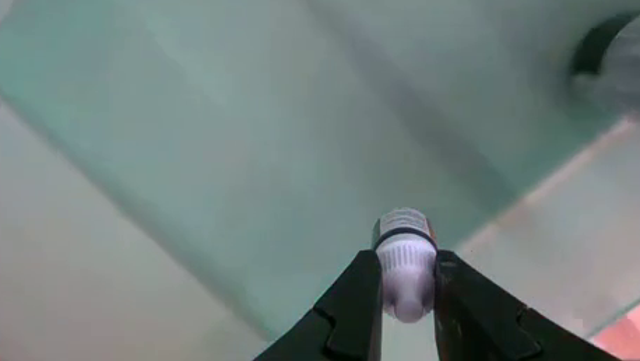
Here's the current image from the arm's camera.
What distance separates the translucent teal plastic bin @ <263, 122> from the camera, in mm?
=> 165mm
how far behind the spot at <443, 351>, depth-wise, is the spot at <69, 153>, in mm?
=> 89mm
does the camera sit more than 200mm from the spot at <354, 39>
(Y/N)
=> N
For the log: distance between the spot at <411, 23> and the translucent teal plastic bin @ <263, 122>, in mm?
=> 62mm
Tell me whether the spot at <375, 297> is closer to the camera than the spot at <411, 23>. (Y/N)
=> Y
From where this photo was taken, how far away is the spot at <115, 158>, in mm?
=> 173mm
